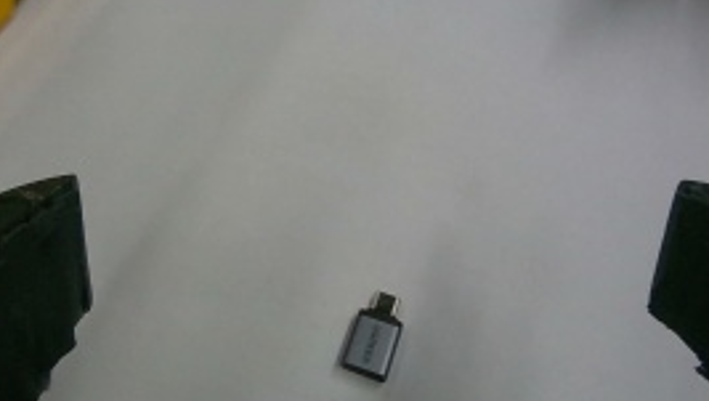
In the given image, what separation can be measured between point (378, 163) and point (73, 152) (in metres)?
0.119

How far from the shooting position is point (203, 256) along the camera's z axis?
7.76 inches

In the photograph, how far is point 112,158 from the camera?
0.218 metres

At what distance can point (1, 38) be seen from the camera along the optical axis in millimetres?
249

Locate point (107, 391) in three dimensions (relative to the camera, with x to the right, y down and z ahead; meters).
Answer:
(-0.075, 0.058, 0.172)

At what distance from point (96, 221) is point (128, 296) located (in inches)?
1.31

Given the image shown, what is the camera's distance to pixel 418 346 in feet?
0.605

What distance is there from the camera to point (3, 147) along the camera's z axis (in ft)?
0.715

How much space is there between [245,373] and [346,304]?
0.039 m

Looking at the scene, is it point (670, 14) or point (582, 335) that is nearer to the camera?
point (582, 335)

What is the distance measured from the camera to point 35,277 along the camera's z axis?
0.239ft

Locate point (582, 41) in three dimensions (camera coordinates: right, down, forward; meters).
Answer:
(0.101, -0.071, 0.261)

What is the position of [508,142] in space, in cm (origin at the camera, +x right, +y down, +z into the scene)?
(6.0, -2.3, 22.9)

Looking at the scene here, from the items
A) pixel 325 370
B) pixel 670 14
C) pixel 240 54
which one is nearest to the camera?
pixel 325 370

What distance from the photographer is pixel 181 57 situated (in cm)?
24.7

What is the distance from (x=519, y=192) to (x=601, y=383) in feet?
0.229

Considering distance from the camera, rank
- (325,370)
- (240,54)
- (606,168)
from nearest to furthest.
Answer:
(325,370) < (606,168) < (240,54)

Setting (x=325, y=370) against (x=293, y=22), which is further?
(x=293, y=22)

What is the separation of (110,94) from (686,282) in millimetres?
218

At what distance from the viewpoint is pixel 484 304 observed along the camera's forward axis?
0.193 meters

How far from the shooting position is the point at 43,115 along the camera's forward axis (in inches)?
8.95

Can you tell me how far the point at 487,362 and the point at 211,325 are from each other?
0.088 m

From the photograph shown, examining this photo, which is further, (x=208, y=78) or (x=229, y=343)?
(x=208, y=78)
